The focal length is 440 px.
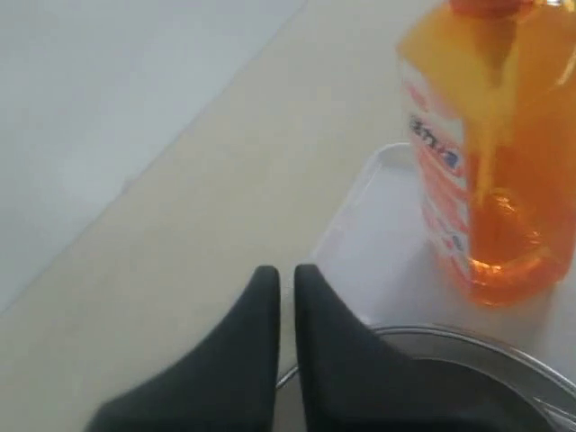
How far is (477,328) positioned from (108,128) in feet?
1.420

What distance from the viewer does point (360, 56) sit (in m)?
0.574

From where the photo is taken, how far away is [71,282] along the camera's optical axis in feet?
1.549

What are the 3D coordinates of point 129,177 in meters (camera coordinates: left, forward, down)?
(0.198, 0.561, -0.023)

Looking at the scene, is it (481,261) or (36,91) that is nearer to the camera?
(481,261)

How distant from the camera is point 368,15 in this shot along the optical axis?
0.630m

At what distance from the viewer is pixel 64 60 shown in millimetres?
455

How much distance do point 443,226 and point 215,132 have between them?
35.3 centimetres

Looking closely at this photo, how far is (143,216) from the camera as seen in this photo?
50.4 centimetres

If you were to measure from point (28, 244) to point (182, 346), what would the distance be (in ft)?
0.806

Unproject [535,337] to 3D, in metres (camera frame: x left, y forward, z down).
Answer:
(-0.170, 0.304, 0.096)

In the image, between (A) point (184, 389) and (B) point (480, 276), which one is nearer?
(A) point (184, 389)

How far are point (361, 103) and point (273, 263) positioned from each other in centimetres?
22.2

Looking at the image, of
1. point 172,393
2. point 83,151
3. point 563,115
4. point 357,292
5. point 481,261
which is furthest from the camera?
point 83,151

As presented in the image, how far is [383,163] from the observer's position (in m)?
0.444

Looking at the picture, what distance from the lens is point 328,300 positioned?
0.102m

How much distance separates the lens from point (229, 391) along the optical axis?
0.216 feet

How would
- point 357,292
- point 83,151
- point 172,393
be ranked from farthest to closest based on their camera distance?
point 83,151, point 357,292, point 172,393

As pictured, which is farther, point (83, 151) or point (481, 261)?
point (83, 151)

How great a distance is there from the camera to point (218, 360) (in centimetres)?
7.6

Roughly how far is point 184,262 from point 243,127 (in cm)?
19.5

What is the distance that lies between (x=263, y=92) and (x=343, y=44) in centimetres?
12.8

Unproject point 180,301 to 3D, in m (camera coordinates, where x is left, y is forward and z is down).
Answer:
(0.098, 0.412, 0.099)
